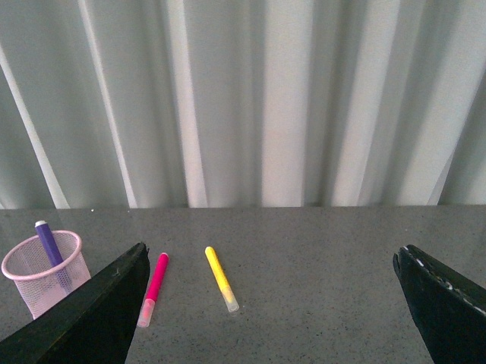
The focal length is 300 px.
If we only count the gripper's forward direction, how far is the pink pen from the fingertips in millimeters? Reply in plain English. 206 mm along the approach axis.
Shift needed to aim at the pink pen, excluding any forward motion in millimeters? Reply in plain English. Shift 141 mm to the left and 285 mm down.
